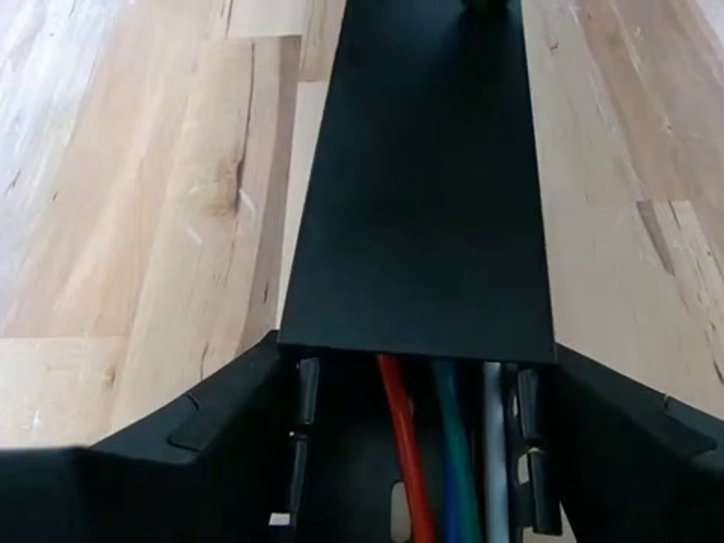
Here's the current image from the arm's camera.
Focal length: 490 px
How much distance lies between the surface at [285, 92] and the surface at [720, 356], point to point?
17.5 cm
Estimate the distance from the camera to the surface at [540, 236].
9.7 cm
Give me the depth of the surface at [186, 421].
6.7 cm
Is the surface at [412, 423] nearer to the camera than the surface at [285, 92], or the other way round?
the surface at [412, 423]
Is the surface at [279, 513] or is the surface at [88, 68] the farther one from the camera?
the surface at [88, 68]
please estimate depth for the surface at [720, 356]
13.3 cm
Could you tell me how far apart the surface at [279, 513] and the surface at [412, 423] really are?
3.2 cm
